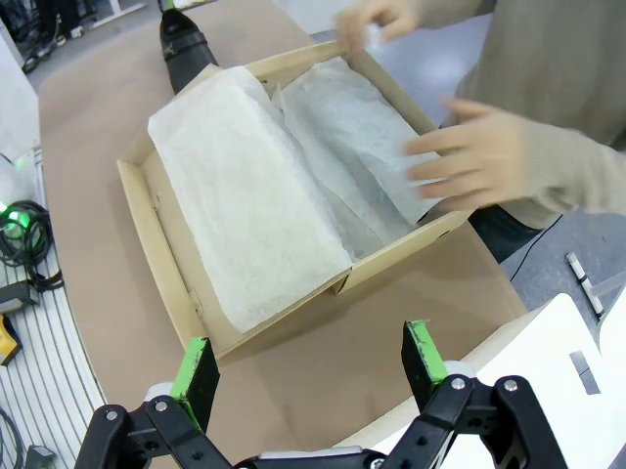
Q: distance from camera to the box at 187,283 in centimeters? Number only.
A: 48.3
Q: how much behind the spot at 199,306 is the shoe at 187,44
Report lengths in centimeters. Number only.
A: 17.1
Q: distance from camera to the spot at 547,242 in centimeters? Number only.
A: 116.0
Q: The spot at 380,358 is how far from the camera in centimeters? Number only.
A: 43.6
